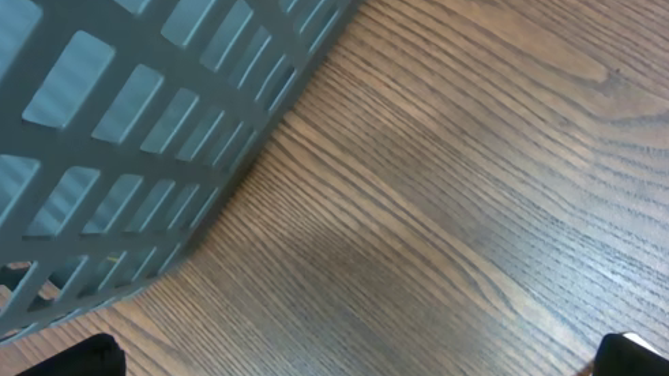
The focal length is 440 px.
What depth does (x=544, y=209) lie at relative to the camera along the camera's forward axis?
236 millimetres

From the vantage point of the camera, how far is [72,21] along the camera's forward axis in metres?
0.103

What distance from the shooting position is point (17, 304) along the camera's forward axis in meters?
0.147

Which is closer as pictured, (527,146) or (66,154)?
(66,154)

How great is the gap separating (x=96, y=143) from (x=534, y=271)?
8.39 inches

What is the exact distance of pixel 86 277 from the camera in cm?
17.4

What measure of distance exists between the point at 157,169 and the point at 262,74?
62 mm

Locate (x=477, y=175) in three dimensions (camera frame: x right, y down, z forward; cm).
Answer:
(8.1, -0.7, 24.7)

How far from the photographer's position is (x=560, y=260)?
0.231 m

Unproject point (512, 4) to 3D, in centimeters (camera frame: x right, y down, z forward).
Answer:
(10.4, -10.6, 25.5)

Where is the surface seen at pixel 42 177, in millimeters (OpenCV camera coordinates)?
(-80, -3, 123)

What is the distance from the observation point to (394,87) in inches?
10.44

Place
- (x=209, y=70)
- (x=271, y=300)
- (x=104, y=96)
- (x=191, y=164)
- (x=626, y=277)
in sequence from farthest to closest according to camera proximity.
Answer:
1. (x=271, y=300)
2. (x=626, y=277)
3. (x=191, y=164)
4. (x=209, y=70)
5. (x=104, y=96)

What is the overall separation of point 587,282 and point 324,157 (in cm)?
16.2

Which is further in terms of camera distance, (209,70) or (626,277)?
(626,277)

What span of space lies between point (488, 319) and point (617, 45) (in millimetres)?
167

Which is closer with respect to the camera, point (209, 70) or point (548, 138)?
point (209, 70)

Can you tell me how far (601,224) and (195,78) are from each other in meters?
0.212

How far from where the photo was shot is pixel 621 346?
81 mm

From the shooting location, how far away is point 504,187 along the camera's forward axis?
0.243 metres

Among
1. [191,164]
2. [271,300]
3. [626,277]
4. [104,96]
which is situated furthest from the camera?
[271,300]

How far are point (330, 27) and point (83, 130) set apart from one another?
144 mm

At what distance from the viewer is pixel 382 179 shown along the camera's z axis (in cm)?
26.0
